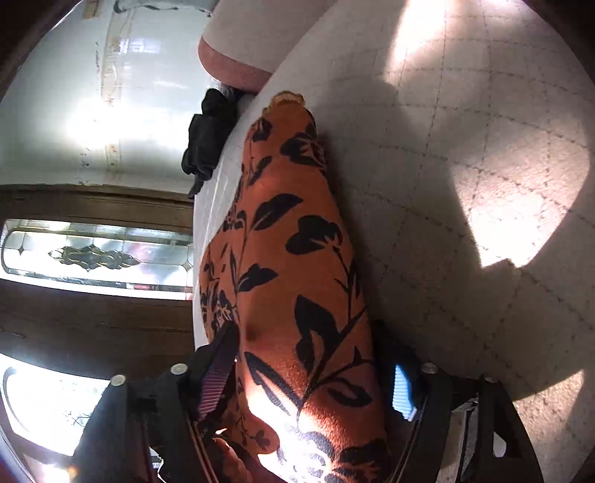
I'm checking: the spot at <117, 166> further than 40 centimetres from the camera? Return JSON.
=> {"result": true}
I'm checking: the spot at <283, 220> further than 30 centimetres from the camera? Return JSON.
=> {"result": false}
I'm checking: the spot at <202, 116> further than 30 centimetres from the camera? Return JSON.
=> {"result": true}
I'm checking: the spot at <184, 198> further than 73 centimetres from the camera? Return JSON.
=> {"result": true}
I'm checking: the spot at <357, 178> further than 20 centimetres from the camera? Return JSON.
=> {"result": false}
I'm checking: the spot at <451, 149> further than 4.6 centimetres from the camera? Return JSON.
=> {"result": true}
